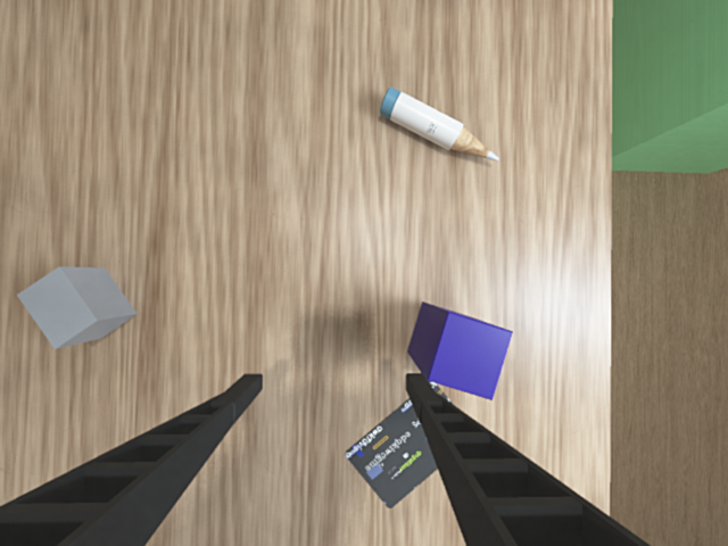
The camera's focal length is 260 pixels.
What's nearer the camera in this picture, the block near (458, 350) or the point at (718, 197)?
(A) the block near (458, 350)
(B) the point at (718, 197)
(A) the block near (458, 350)
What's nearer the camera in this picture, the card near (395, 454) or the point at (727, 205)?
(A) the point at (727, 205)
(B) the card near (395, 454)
(B) the card near (395, 454)
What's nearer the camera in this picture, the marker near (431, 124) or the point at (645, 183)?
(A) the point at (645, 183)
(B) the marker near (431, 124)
(B) the marker near (431, 124)
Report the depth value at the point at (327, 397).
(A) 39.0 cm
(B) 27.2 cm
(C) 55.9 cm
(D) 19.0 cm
(D) 19.0 cm
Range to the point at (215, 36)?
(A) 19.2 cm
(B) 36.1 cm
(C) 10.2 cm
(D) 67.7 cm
(A) 19.2 cm
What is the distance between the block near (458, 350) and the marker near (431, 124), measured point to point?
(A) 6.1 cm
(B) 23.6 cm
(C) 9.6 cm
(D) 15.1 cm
(D) 15.1 cm
